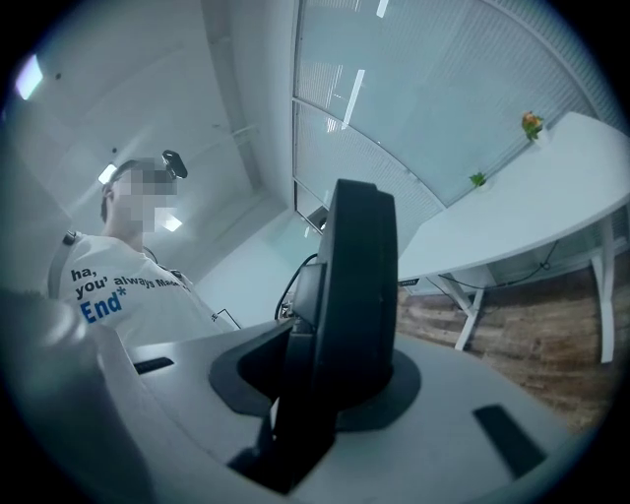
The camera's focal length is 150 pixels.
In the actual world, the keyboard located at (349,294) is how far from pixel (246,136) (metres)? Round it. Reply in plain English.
The real-world distance between the keyboard located at (349,294) and pixel (246,136) is approximately 2.7 metres.
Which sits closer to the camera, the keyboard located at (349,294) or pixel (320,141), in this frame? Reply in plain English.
Looking at the keyboard located at (349,294) and pixel (320,141), what sits nearer the lens is the keyboard located at (349,294).
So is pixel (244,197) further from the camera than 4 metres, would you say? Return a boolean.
false
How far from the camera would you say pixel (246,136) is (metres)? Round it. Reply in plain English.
The camera is separated from pixel (246,136) by 1.8 metres.
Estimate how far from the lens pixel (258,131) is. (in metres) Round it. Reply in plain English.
The image puts pixel (258,131) at a depth of 1.6 metres.
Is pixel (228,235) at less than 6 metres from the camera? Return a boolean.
true
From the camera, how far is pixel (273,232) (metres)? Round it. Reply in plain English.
The z-distance from the camera to pixel (273,232) is 2.6 metres.
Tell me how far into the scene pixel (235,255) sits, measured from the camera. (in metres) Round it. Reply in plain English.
Pixel (235,255) appears at a camera distance of 2.4 metres.
